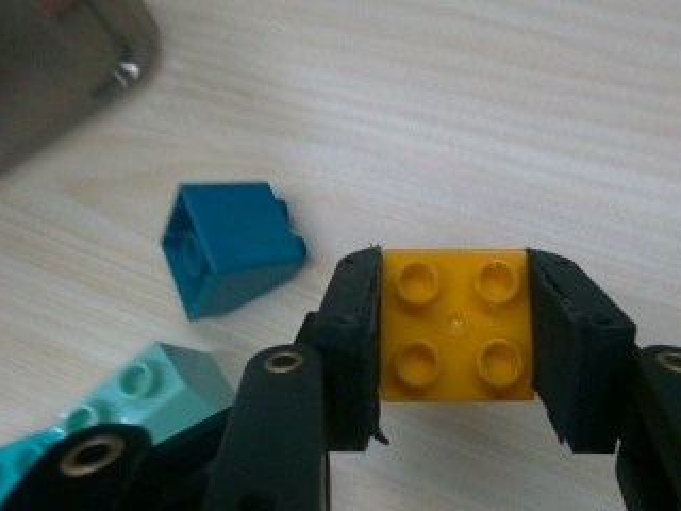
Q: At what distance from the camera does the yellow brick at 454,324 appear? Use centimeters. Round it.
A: 10
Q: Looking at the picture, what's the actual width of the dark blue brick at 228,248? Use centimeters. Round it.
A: 4
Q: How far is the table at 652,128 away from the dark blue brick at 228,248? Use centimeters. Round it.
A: 15
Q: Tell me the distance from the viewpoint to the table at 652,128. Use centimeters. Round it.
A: 17
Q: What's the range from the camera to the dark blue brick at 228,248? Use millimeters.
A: 133
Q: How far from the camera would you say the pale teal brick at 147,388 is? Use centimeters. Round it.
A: 12
